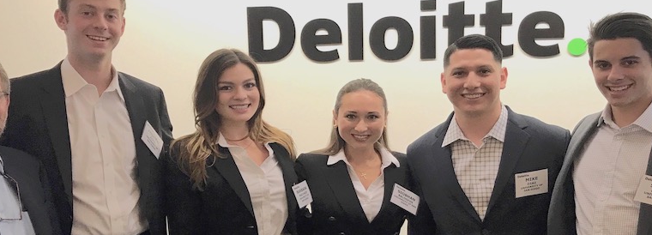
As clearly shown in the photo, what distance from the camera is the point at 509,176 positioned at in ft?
7.70

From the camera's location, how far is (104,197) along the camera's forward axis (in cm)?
233

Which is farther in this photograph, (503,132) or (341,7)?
(341,7)

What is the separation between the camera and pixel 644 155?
2.11 metres

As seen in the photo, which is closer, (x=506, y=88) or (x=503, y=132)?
(x=503, y=132)

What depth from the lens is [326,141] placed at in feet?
14.3

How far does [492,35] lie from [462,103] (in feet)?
6.18

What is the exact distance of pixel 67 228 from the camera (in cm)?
228

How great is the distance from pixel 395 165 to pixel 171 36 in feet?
7.79

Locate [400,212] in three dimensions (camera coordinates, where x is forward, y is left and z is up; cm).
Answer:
(249, -34, -43)

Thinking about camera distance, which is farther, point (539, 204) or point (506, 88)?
point (506, 88)

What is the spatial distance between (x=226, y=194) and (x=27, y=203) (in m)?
0.77

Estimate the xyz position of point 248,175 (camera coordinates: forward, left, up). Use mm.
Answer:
(2447, 348, -260)

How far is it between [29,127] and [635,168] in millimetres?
2444

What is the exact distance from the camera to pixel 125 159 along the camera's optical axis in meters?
2.41

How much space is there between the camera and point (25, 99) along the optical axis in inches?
90.5

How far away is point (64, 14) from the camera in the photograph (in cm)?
241

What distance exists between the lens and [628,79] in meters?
2.09

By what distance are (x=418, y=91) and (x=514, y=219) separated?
1977mm

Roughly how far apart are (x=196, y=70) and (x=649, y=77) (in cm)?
313

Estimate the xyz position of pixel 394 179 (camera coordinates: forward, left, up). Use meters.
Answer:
(2.53, -0.31, -0.29)
